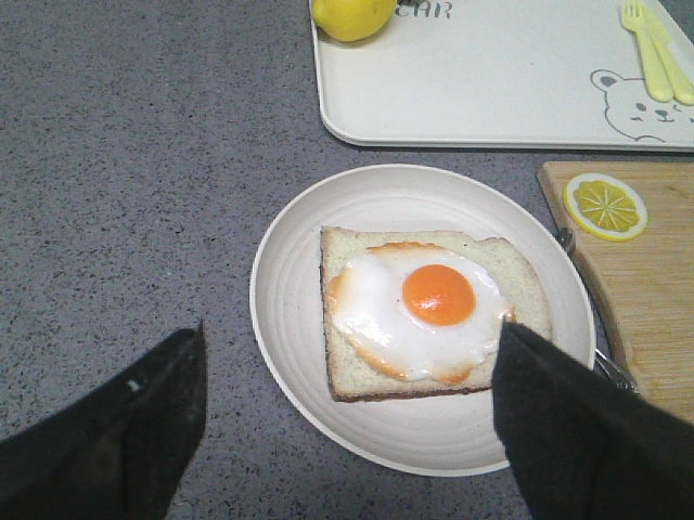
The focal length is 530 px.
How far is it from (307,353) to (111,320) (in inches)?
4.43

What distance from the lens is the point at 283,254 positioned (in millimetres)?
329

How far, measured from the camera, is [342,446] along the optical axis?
0.280 meters

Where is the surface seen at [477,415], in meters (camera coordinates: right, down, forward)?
(0.072, 0.099, 0.295)

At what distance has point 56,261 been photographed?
320 mm

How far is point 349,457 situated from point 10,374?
0.182 meters

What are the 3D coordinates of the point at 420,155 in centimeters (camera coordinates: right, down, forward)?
(5.6, -6.3, 41.4)

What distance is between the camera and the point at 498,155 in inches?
16.69

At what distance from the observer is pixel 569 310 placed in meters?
0.323

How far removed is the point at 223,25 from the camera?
1.570 ft

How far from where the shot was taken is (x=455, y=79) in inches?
18.53

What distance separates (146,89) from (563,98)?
1.158 feet

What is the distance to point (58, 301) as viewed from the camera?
12.01 inches

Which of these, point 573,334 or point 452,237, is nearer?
point 573,334

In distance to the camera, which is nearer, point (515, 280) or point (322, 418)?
point (322, 418)

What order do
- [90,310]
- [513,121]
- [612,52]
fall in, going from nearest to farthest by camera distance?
[90,310] → [513,121] → [612,52]

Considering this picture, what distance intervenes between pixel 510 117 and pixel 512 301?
19.3 centimetres

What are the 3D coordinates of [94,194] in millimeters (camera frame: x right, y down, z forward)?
(-167, -27, 352)

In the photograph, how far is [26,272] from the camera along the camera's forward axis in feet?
1.029

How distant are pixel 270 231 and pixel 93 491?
25.0 cm

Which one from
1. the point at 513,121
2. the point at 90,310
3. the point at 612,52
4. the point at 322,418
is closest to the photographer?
the point at 322,418

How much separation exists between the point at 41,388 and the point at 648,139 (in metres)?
0.480

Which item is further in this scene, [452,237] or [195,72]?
[195,72]
